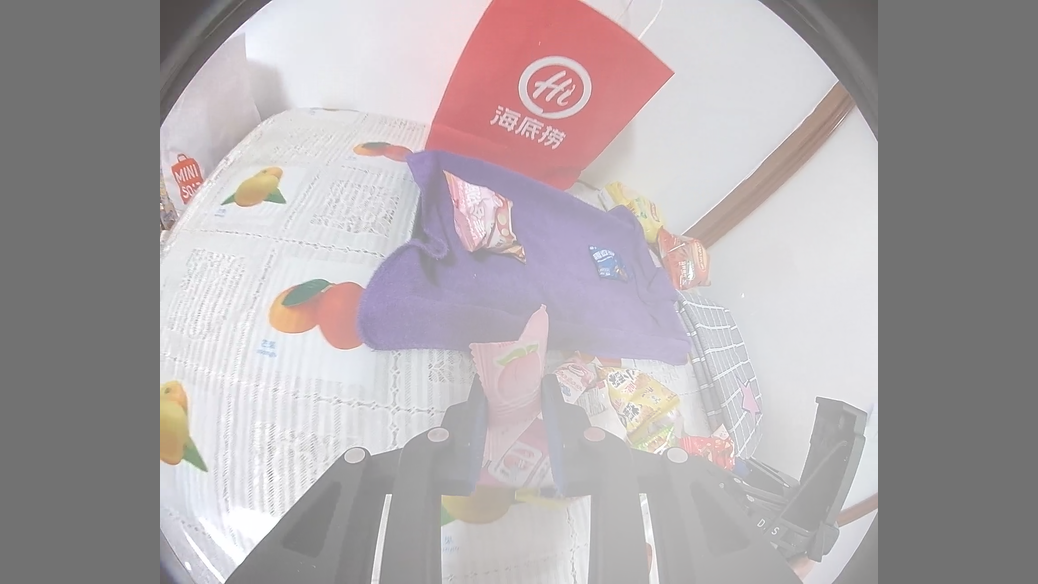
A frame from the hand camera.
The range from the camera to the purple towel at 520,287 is 10.0 inches.
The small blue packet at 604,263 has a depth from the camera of 13.0 inches.
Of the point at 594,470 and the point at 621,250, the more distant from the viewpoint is the point at 621,250.
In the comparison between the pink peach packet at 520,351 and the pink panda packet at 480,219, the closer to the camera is the pink peach packet.
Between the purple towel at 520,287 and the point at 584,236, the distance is 6.3 inches.
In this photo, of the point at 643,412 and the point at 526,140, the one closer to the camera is the point at 643,412.
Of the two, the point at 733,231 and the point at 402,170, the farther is the point at 733,231.
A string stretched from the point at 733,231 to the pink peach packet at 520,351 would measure 30.0 inches.
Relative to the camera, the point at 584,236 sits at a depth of 14.1 inches.
